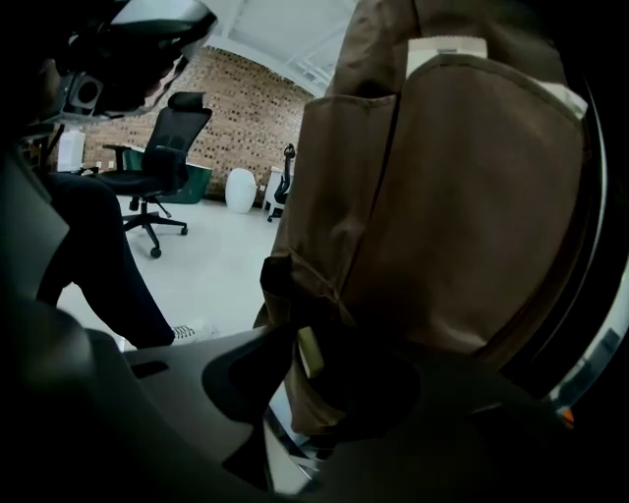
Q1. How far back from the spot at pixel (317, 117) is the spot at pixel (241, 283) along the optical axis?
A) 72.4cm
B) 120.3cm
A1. A) 72.4cm

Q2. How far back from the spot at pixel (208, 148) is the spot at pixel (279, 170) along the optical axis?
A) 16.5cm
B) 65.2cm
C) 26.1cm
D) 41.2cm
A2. B) 65.2cm

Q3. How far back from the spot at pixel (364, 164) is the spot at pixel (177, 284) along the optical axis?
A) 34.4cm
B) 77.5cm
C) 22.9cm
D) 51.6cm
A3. D) 51.6cm

